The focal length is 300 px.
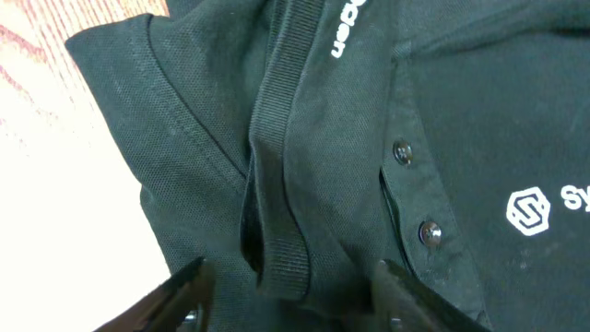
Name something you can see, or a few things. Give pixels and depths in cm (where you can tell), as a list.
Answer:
- white logo [526,211]: 14.4 cm
- ribbed band [280,138]

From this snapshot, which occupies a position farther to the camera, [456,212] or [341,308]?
[456,212]

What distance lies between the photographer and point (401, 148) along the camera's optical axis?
13.7cm

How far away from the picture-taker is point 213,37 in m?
0.106

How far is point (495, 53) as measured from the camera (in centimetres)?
15.3

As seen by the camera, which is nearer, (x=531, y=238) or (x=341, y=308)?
(x=341, y=308)

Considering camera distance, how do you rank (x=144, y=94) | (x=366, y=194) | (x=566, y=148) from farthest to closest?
(x=566, y=148), (x=366, y=194), (x=144, y=94)

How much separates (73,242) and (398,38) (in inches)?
6.87

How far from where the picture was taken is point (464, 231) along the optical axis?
139 mm

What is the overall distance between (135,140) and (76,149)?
0.049 meters

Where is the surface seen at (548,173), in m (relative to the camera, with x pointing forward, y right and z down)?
(0.147, 0.127, 0.004)

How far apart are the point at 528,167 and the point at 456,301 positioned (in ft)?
0.249

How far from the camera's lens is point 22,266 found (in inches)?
5.02

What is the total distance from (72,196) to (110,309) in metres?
0.052

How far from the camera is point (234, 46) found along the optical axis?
115mm

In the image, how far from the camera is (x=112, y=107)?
107mm

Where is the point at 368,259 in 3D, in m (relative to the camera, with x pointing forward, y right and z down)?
(0.118, 0.030, 0.038)

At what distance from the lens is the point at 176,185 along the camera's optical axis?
0.364 feet
